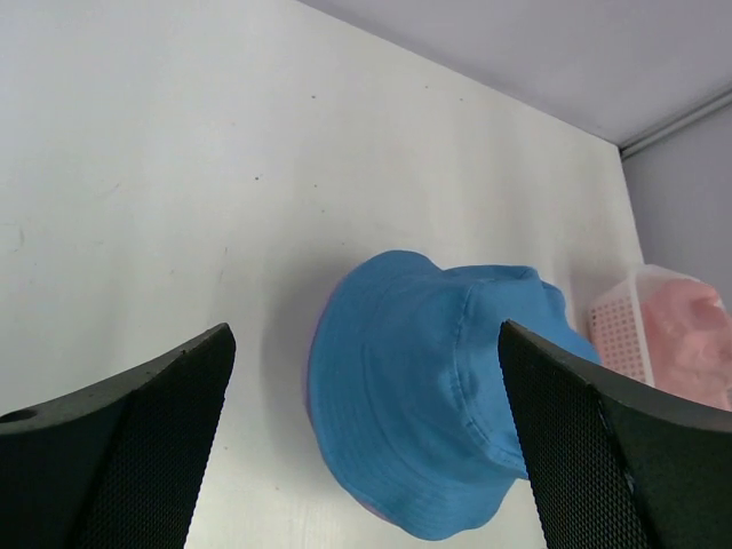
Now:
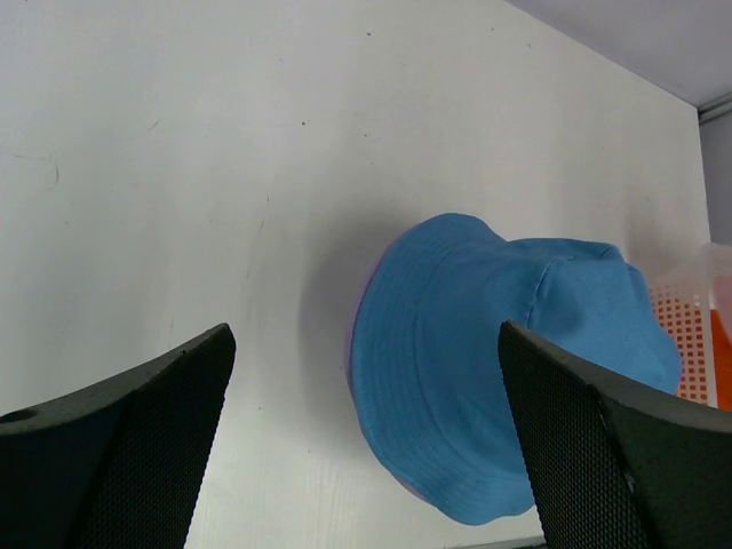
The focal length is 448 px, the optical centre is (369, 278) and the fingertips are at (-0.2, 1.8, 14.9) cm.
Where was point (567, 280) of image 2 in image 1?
[489, 299]
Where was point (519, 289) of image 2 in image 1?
[449, 311]
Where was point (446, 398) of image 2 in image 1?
[395, 416]
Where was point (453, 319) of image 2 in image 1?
[395, 342]
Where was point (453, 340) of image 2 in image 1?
[396, 361]
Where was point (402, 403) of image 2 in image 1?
[357, 426]
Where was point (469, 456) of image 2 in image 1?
[422, 471]
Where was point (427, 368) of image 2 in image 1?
[376, 390]
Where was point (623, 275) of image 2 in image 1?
[538, 292]
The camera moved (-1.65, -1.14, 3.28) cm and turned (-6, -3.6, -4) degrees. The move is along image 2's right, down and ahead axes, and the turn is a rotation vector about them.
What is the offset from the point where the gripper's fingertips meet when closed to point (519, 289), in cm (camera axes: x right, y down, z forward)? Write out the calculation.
Same point in image 1: (449, 311)
Lens distortion: small
Without the rotation = (449, 311) rotated by (6, 3.6, 4) degrees = (477, 271)
Disparity in x = 477 - 519 = -42 px
Pixels from centre = 477 - 369 = 108 px
Depth = (focal length · move right - pixels from centre · move ahead) / disparity = (448 · (-1.65) - 108 · 3.28) / (-42) = (-739.2 - 354.24) / (-42) = -1093.44 / (-42) = 26.0 cm
Right of the camera = (x - centre x) · depth / focal length = (519 - 369) · 26.0 / 448 = 8.7 cm
Down from the camera = (y - centre y) · depth / focal length = (289 - 278) · 26.0 / 448 = 0.6 cm
Offset = (right, down, depth) - fingertips = (8.7, 0.6, 26.0) - (-0.2, 1.8, 14.9) = (8.9, -1.2, 11.1) cm
Would closing now pinch that exact spot? no
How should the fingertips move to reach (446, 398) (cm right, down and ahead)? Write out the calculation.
Same point in image 1: (395, 416)
Lens distortion: small
Without the rotation = (395, 416) rotated by (6, 3.6, 4) degrees = (414, 369)
Disparity in x = 414 - 446 = -32 px
Pixels from centre = 414 - 369 = 45 px
Depth = (focal length · move right - pixels from centre · move ahead) / disparity = (448 · (-1.65) - 45 · 3.28) / (-32) = (-739.2 - 147.6) / (-32) = -886.8 / (-32) = 27.7 cm
Right of the camera = (x - centre x) · depth / focal length = (446 - 369) · 27.7 / 448 = 4.8 cm
Down from the camera = (y - centre y) · depth / focal length = (398 - 278) · 27.7 / 448 = 7.4 cm
Offset = (right, down, depth) - fingertips = (4.8, 7.4, 27.7) - (-0.2, 1.8, 14.9) = (5.0, 5.6, 12.8) cm
Would closing now pinch that exact spot? no
